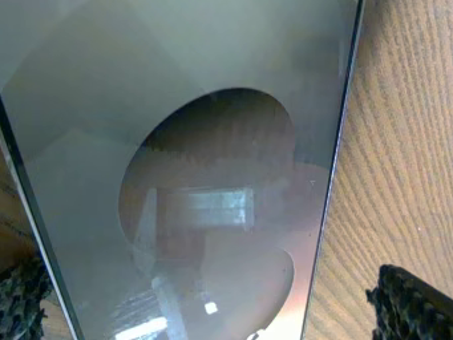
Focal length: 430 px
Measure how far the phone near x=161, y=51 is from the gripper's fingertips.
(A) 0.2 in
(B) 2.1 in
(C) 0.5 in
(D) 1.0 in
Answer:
(B)
